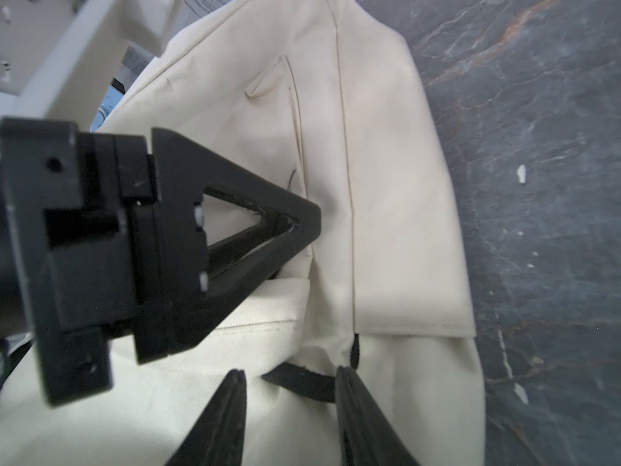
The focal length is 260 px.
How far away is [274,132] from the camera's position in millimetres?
166

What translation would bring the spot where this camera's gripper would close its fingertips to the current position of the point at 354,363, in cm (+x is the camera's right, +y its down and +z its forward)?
(2.7, 0.6, 2.8)

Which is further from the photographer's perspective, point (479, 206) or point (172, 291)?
point (479, 206)

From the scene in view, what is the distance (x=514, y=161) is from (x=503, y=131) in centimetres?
1.8

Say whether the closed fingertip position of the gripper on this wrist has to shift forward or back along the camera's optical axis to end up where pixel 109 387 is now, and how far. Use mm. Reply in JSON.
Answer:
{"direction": "back", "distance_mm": 32}

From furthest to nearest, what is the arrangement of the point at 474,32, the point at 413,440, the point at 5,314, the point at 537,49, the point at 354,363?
the point at 474,32 > the point at 537,49 > the point at 354,363 > the point at 413,440 > the point at 5,314

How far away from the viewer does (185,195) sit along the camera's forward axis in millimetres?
78

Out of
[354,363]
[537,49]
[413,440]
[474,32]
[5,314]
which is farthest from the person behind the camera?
[474,32]

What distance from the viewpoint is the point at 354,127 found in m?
0.14

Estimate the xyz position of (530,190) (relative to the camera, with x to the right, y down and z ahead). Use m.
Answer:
(0.101, -0.018, 0.129)

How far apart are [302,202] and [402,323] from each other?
0.07 m

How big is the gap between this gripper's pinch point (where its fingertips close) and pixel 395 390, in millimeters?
45

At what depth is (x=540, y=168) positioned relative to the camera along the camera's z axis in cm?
13.1

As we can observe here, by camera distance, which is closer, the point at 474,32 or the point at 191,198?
the point at 191,198

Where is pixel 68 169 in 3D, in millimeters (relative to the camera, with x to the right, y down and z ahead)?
(-53, -13, 53)

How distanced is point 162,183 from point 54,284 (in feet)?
0.11

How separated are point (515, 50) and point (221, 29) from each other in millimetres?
188

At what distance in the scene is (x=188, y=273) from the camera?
81mm

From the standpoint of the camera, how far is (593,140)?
0.12 m

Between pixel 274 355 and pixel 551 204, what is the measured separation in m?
0.14

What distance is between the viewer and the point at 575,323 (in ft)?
0.36

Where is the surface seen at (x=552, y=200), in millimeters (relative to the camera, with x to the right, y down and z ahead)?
(107, -13, 125)

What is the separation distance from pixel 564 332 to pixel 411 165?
0.09 meters

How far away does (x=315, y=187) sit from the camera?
148 mm

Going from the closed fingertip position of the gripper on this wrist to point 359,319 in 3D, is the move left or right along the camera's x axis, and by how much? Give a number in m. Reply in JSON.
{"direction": "right", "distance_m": 0.030}

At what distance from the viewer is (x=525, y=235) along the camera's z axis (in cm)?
12.5

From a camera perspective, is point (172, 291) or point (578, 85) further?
point (578, 85)
